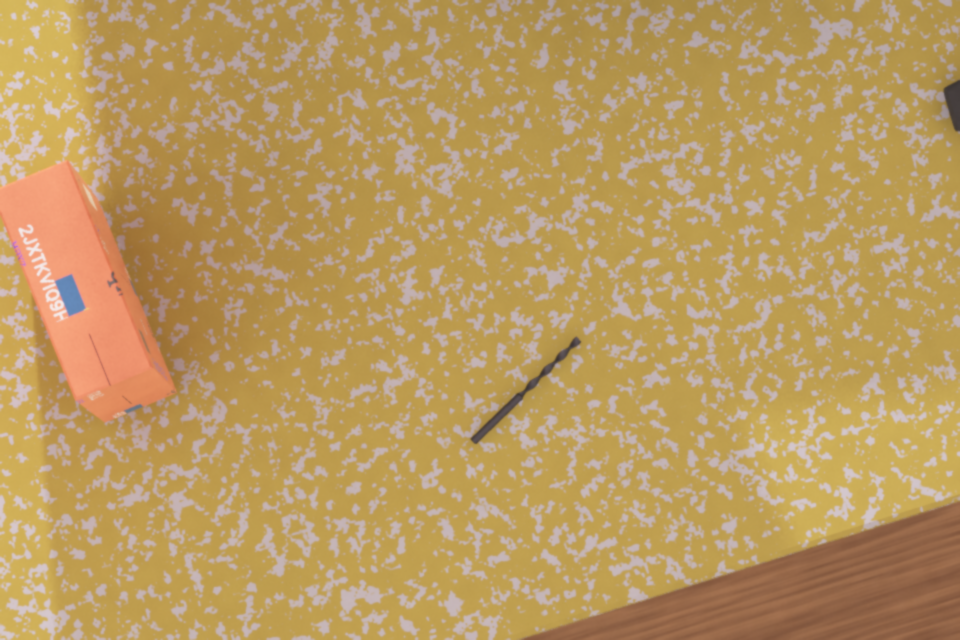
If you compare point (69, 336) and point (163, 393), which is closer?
point (69, 336)

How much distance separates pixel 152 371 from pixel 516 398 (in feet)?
0.47

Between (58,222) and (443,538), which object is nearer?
(58,222)

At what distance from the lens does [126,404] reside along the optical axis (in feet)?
3.56

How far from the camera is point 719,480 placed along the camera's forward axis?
3.624 feet

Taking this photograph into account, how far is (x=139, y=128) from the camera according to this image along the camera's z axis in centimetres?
112.1

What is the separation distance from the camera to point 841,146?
1.12 m

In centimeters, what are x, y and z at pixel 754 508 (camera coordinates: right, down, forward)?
(9.9, 6.8, 110.3)

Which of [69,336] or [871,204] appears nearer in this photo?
[69,336]

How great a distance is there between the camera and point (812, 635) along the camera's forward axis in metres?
2.01

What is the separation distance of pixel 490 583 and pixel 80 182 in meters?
0.21

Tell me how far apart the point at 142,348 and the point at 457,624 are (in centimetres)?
16.2

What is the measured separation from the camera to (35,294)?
103.0 cm

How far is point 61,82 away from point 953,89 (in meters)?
0.33

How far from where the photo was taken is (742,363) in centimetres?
111.0

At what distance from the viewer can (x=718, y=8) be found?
44.36 inches

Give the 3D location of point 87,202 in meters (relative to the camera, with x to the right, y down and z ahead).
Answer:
(-0.135, -0.040, 1.046)
